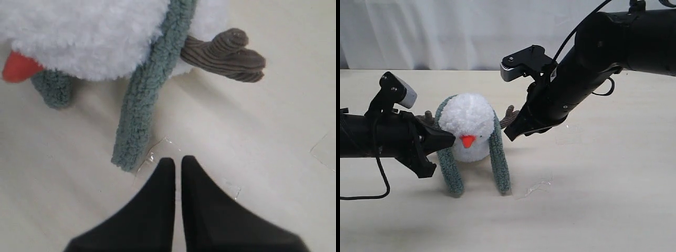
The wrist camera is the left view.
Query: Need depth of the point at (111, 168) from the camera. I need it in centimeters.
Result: 26.5 centimeters
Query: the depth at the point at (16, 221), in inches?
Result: 10.4 inches
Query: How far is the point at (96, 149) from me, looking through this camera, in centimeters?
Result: 26.8 centimeters
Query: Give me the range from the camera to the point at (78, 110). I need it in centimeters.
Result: 27.4 centimeters
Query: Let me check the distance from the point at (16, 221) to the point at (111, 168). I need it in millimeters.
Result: 110 millimeters
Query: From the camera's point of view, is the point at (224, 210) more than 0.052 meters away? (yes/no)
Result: Yes
